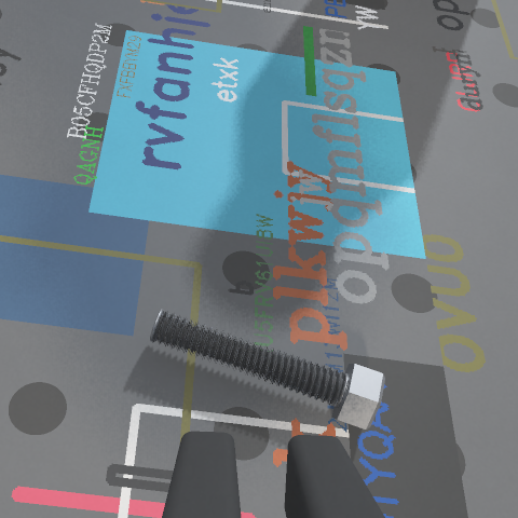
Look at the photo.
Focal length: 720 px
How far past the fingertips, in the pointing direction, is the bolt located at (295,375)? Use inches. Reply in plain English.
The along-axis distance from the fingertips to the bolt located at (295,375) works out to 1.9 in.
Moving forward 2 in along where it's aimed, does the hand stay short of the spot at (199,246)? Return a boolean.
true
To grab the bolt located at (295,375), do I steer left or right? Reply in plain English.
Relative to the end effector, the bolt located at (295,375) falls on the right.
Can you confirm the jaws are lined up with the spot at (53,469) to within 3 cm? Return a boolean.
false
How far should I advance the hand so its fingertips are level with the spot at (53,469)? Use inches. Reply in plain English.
The gripper's remaining advance to be level with the spot at (53,469) is 1.3 in.
